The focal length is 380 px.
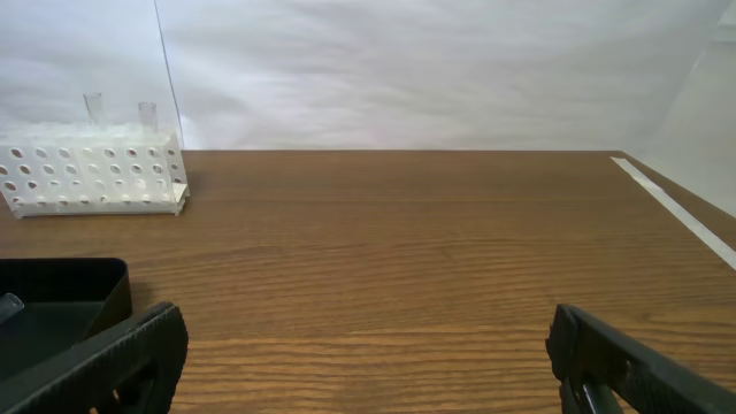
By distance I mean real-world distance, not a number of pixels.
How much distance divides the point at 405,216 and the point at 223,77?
0.340 meters

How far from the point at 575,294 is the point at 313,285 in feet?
0.837

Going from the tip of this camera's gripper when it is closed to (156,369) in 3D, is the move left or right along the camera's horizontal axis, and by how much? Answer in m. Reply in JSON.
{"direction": "left", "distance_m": 0.048}

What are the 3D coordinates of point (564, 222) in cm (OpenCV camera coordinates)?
(25.0, 1.4, 47.8)

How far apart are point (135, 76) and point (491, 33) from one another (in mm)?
526

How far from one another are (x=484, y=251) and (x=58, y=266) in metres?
0.399

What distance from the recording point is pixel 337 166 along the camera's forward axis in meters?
0.579

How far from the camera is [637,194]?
0.555 meters

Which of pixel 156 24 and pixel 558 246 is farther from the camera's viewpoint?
pixel 156 24

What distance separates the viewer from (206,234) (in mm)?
416

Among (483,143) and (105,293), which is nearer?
(105,293)

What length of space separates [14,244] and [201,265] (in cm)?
19.9

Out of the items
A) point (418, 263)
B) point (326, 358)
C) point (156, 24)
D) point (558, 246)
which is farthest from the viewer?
point (156, 24)

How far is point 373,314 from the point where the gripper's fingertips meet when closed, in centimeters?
24.0

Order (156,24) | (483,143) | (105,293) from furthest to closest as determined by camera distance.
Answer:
(483,143), (156,24), (105,293)

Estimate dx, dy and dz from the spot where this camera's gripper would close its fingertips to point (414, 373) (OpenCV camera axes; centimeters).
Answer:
(3.4, 9.4, 18.5)

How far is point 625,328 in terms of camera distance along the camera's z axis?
33.1 cm

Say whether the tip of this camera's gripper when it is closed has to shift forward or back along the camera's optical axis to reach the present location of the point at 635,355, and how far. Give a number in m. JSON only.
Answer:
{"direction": "back", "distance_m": 0.030}

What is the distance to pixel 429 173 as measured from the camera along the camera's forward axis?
1.893ft

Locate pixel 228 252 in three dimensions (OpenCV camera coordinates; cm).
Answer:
(-14.6, 4.3, 39.1)

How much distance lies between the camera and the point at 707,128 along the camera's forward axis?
691 mm

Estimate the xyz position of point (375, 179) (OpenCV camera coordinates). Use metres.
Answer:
(0.010, -0.045, 0.548)

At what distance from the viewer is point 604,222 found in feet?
1.585

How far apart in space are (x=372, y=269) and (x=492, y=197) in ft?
0.773

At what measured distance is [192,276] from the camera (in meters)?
0.358

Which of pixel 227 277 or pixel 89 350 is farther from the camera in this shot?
pixel 227 277

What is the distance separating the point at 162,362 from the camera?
3.38 inches
